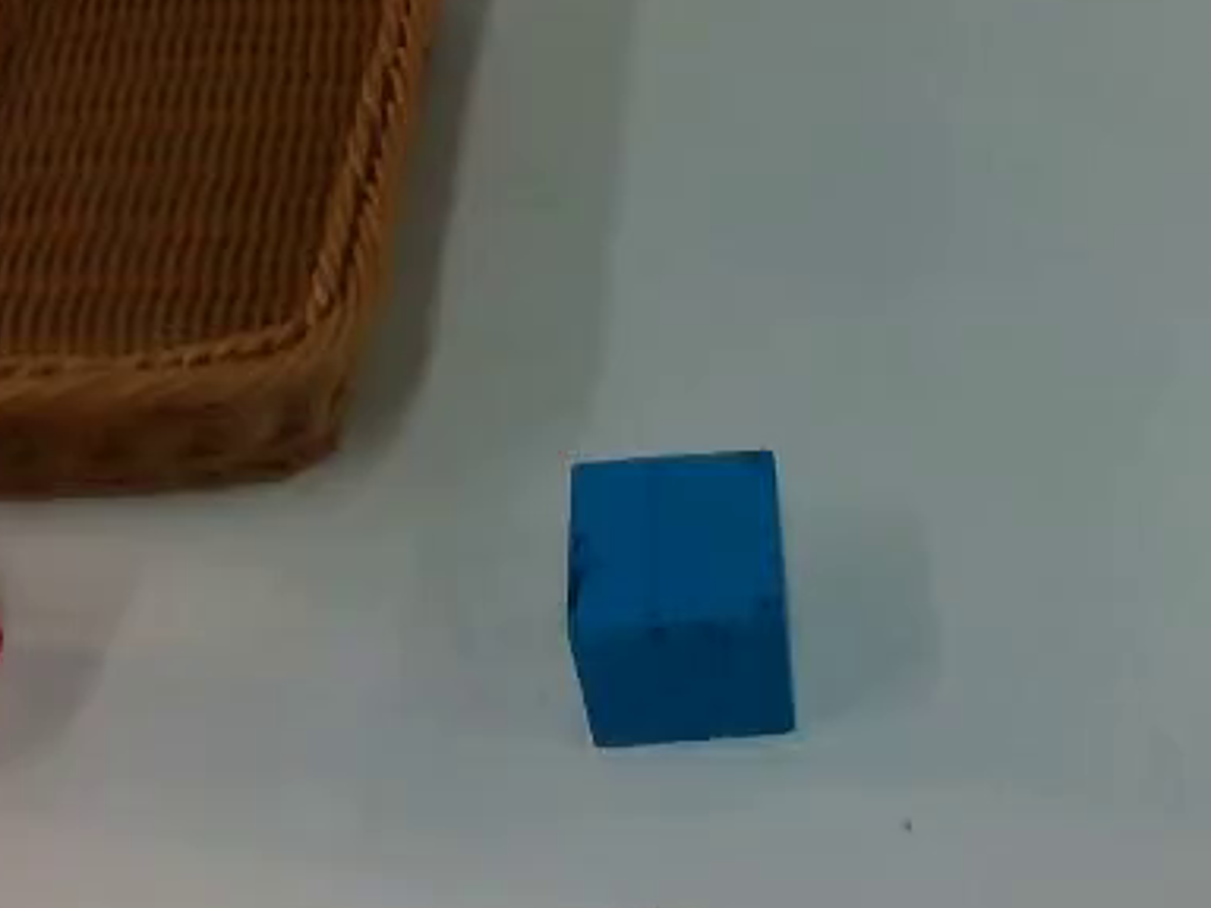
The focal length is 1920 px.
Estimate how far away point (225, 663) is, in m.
0.487
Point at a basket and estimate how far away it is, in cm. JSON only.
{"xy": [121, 20], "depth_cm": 64.4}
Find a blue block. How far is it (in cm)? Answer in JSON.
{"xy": [673, 578], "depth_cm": 43.4}
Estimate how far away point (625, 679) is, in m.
0.442
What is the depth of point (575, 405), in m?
0.538
